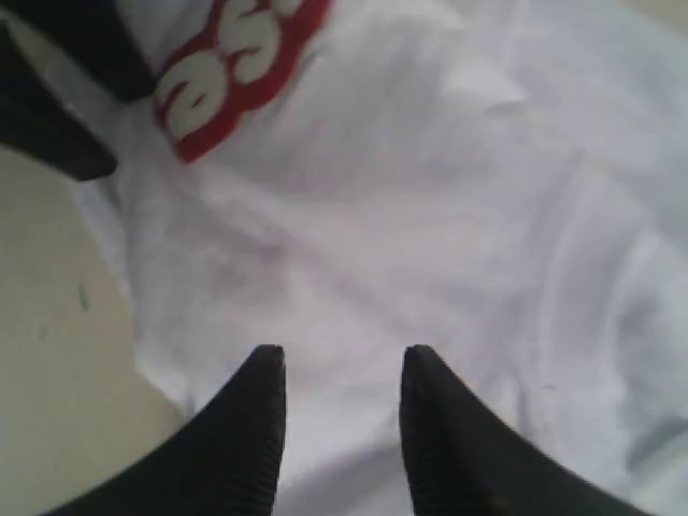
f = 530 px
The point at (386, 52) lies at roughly 0.19 metres from the camera.
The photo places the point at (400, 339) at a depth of 0.20 metres.
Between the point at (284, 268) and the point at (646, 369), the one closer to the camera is the point at (646, 369).
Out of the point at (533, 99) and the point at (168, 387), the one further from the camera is the point at (168, 387).
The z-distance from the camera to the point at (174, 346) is 0.24 metres.
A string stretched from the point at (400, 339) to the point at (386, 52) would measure 0.10 metres.
